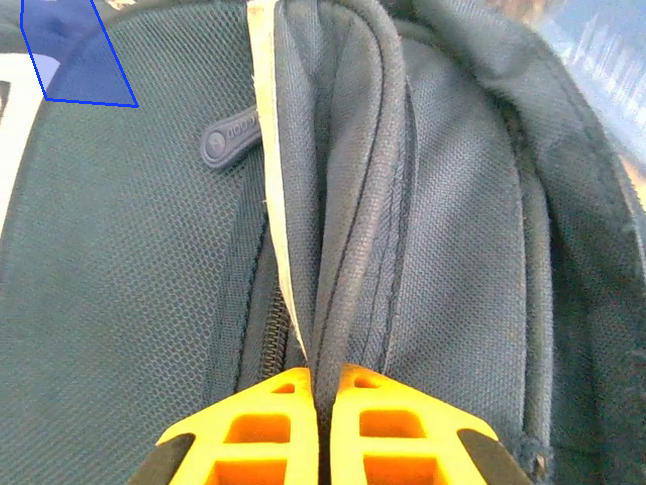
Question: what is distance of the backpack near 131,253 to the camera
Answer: Estimated at 4.7 inches.

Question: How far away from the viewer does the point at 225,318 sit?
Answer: 4.4 inches, roughly.

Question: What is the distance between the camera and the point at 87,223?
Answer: 5.0 inches from the camera.

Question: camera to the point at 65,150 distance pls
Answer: Approximately 5.2 inches.

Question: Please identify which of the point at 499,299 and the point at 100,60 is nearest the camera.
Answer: The point at 499,299 is closest.

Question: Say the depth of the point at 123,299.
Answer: Around 4.7 inches.

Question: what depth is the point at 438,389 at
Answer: About 3.9 inches from the camera.

